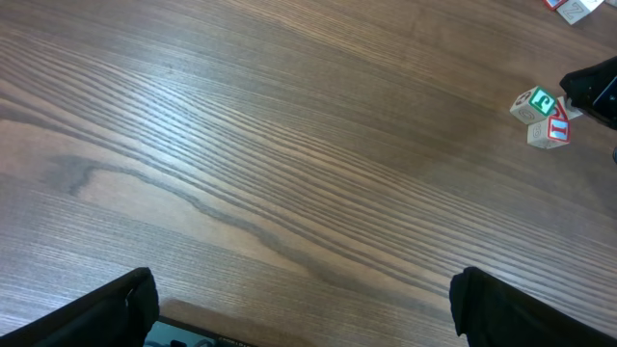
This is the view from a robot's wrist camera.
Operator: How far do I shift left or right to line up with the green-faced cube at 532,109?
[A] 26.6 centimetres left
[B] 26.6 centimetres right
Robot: [B] 26.6 centimetres right
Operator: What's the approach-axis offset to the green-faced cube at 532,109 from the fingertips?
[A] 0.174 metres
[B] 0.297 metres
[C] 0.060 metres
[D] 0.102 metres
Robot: [B] 0.297 metres
